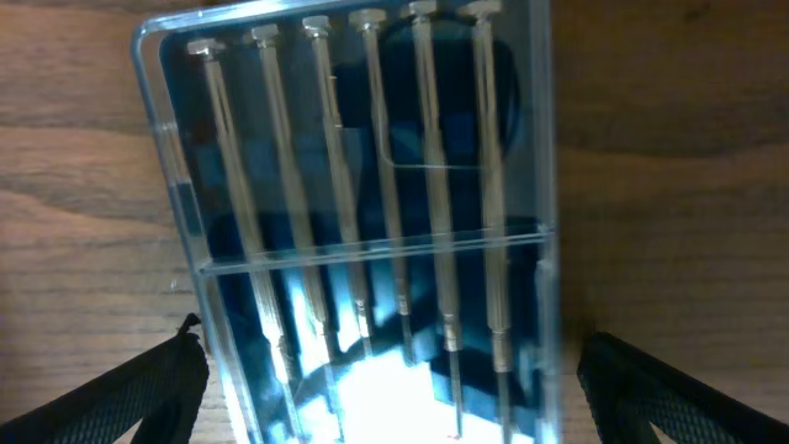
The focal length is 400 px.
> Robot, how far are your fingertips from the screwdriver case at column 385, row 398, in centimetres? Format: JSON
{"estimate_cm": 1.1}
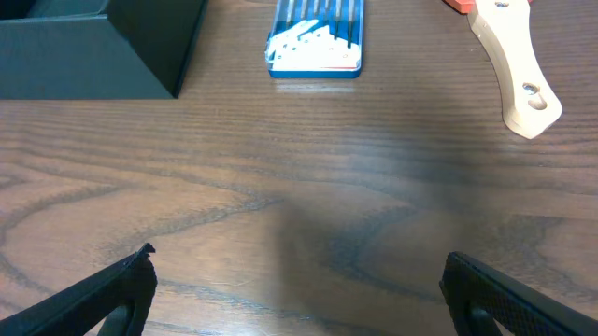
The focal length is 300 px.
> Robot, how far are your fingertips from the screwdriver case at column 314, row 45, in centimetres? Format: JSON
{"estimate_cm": 19.1}
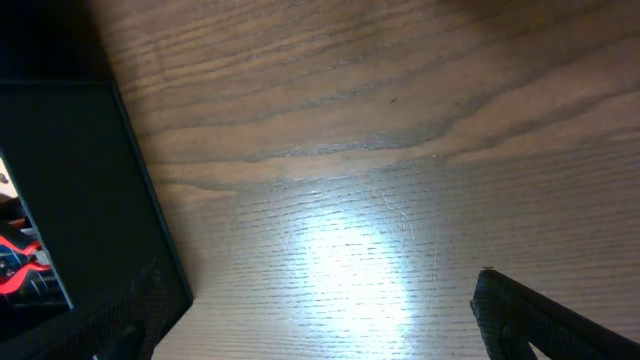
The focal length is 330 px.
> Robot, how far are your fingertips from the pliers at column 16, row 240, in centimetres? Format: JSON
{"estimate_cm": 26.7}
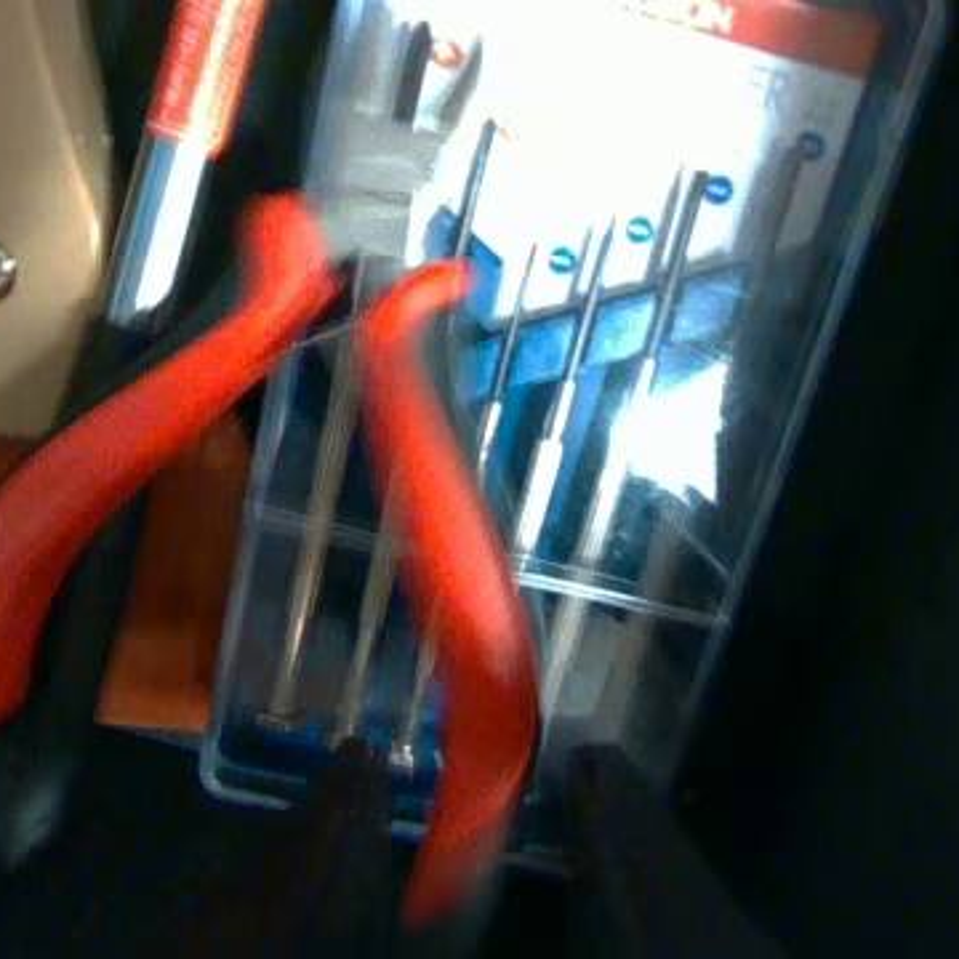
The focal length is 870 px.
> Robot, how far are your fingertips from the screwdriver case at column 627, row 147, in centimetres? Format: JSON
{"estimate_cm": 8.1}
